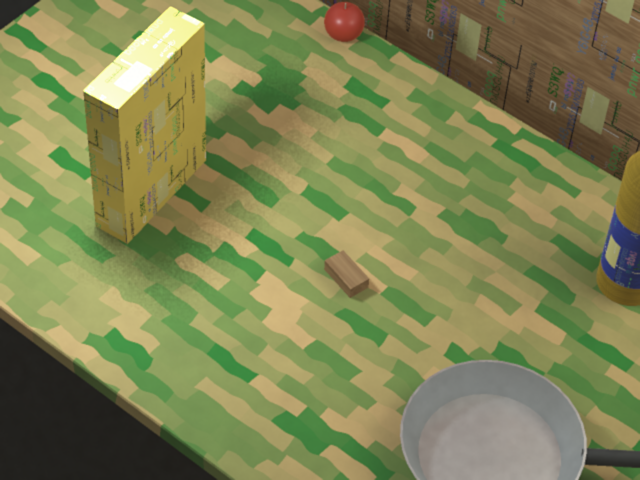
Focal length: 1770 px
A straight line from the box at (147, 124) to the block at (346, 274) would be 1 ft long.
The distance from point (98, 164) to point (538, 417) is 2 ft.
Between point (534, 62) and the block at (346, 274), the more distant from the lens is point (534, 62).
Taking depth into account, point (534, 62) and point (550, 397) are 3 ft apart.
The estimated depth of point (550, 397) from the camera is 8 ft.
Relative to the camera, the box at (147, 124) sits at a depth of 8 ft.
From the lens, point (186, 115) is about 8 ft away.
The real-world distance between point (186, 115) and point (577, 407) is approximately 2 ft.
